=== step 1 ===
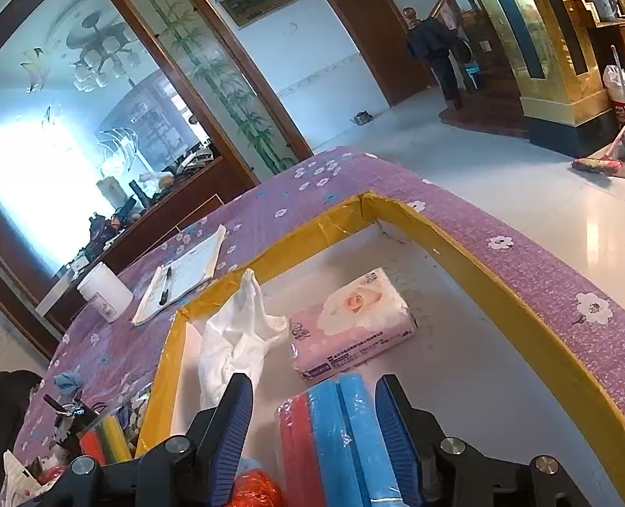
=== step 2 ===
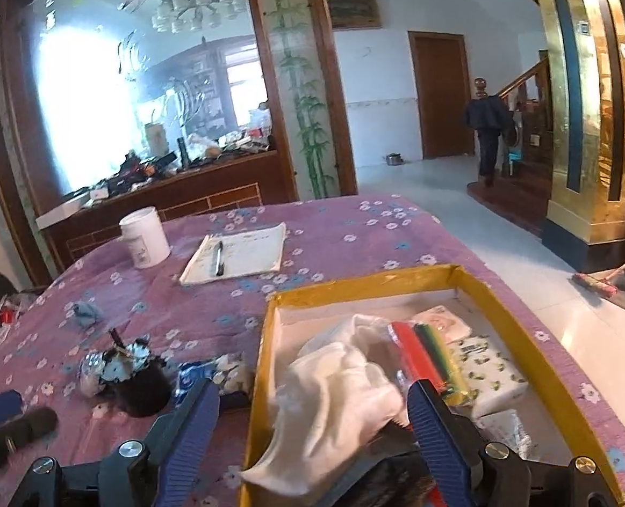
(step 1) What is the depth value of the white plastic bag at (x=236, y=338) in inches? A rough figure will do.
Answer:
around 9 inches
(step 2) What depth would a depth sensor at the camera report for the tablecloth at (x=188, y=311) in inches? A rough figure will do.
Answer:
around 17 inches
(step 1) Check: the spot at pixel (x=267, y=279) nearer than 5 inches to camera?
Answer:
no
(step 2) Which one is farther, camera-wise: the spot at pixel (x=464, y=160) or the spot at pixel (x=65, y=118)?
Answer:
the spot at pixel (x=464, y=160)
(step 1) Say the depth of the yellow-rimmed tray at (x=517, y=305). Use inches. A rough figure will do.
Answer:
around 5 inches
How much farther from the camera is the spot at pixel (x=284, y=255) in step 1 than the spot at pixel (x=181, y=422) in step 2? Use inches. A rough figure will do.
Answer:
9 inches
